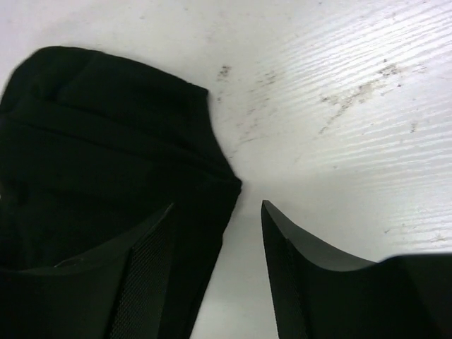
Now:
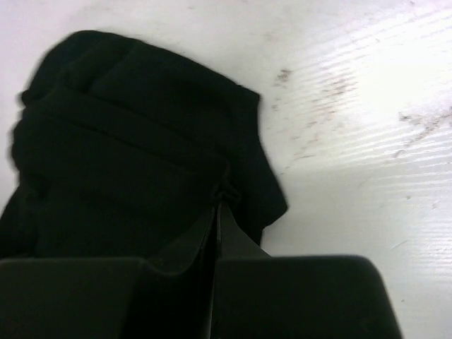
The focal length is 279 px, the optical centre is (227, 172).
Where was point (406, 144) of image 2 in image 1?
[328, 121]
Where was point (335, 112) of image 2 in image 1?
[269, 99]
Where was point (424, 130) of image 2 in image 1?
[340, 108]
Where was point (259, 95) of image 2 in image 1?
[206, 90]
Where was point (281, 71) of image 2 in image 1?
[222, 68]
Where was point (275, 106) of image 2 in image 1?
[220, 98]
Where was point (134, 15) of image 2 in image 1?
[94, 28]
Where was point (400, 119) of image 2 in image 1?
[321, 100]
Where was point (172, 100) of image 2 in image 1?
[131, 100]
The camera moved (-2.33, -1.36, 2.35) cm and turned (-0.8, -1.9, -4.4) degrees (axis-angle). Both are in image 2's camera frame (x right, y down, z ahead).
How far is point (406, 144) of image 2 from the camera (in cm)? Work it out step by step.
Same point in image 1: (328, 121)
Lens distortion: small
Corrected for the turn = (328, 121) rotated by (0.8, 1.9, 4.4) degrees = (343, 125)
Disparity in x = 343 − 406 = -63 px
Pixels from centre = 343 − 227 = 116 px
Depth = (focal length × move right − pixels from centre × move ahead) / disparity = (279 × (-2.33) − 116 × 2.35) / (-63) = (-650.07 − 272.6) / (-63) = -922.67 / (-63) = 14.6 cm
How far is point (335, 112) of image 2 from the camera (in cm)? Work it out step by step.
Same point in image 1: (269, 99)
Lens distortion: small
Corrected for the turn = (269, 99) rotated by (0.8, 1.9, 4.4) degrees = (284, 98)
Disparity in x = 284 − 335 = -51 px
Pixels from centre = 284 − 227 = 57 px
Depth = (focal length × move right − pixels from centre × move ahead) / disparity = (279 × (-2.33) − 57 × 2.35) / (-51) = (-650.07 − 133.95) / (-51) = -784.02 / (-51) = 15.4 cm
